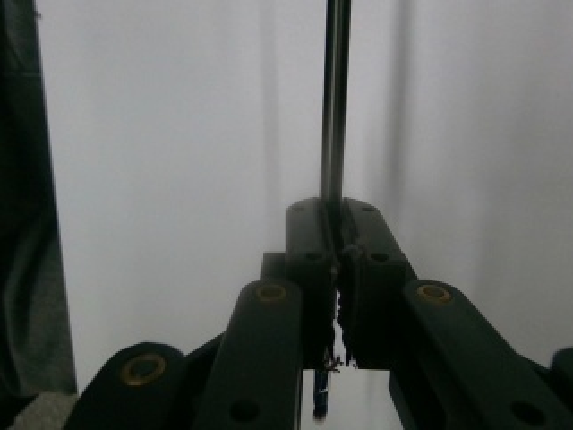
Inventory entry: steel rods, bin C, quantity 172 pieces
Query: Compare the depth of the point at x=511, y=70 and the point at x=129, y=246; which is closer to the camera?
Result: point at x=511, y=70
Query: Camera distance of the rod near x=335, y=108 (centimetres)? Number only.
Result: 9.2
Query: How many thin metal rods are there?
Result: There is one thin metal rod.
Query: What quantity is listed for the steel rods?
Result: 172 pieces
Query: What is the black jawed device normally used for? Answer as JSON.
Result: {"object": "gripper", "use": "grasping and holding objects"}
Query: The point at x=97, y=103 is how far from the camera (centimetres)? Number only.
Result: 17.4
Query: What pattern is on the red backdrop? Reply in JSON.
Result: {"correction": "The backdrop is white, not red", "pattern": "none, it is plain"}
